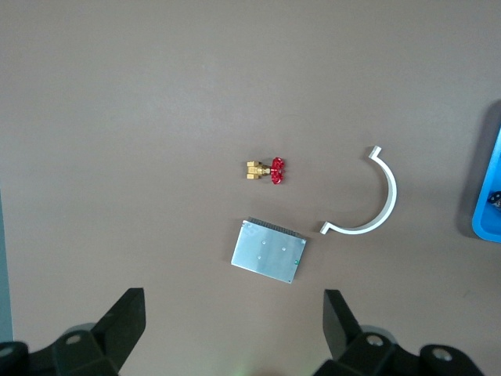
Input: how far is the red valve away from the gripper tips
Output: About 428 millimetres from the red valve.
